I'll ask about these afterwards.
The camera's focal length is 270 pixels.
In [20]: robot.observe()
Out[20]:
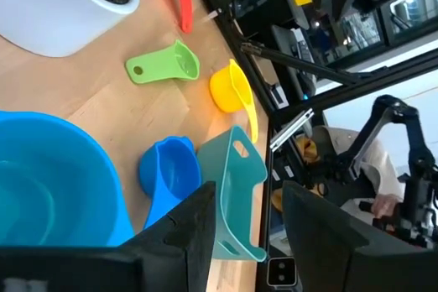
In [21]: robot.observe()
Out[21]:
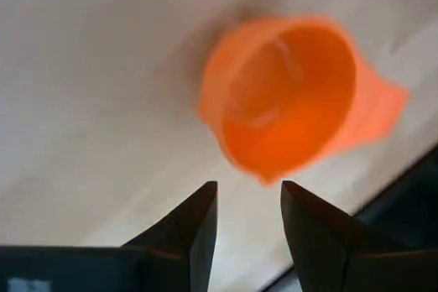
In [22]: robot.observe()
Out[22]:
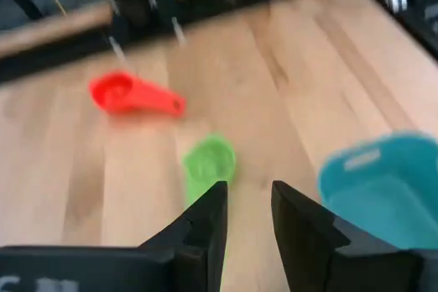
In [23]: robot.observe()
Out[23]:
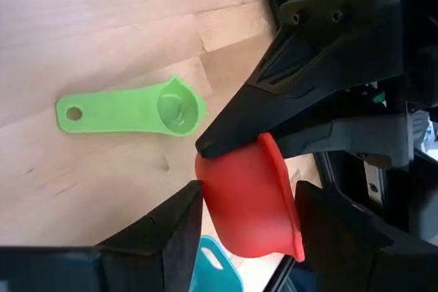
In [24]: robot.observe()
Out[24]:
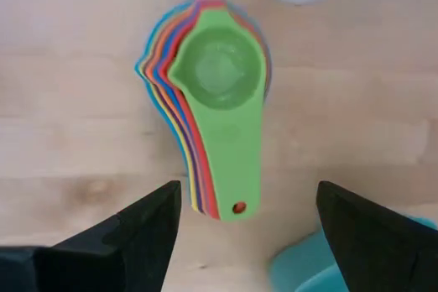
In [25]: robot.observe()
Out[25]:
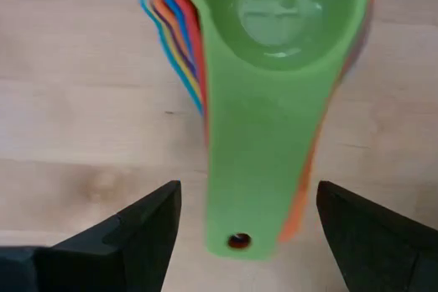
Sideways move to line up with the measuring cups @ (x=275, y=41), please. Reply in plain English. The side offset from the fingertips to the measuring cups @ (x=275, y=41) works out to 0.8 centimetres right.
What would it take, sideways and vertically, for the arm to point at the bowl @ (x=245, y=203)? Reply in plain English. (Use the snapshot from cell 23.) To point right at the bowl @ (x=245, y=203), I need to shift 0.1 centimetres left and 0.2 centimetres down.
